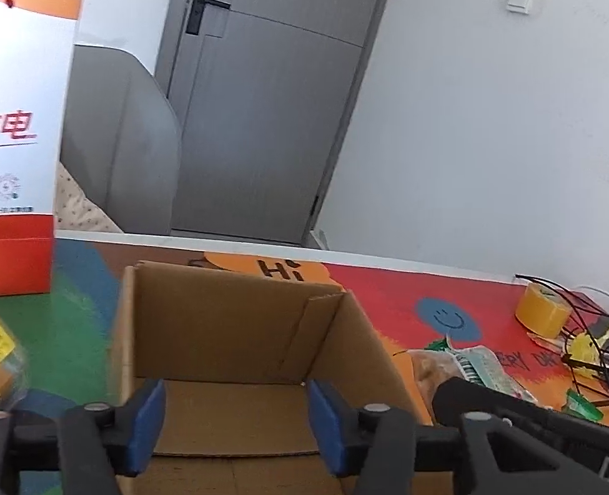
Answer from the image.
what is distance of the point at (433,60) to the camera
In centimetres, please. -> 152.9 cm, roughly.
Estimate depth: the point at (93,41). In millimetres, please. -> Roughly 1532 mm from the viewpoint.
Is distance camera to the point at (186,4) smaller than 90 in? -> yep
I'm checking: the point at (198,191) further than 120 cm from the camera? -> yep
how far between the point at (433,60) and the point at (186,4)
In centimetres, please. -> It comes to 94.8 cm.
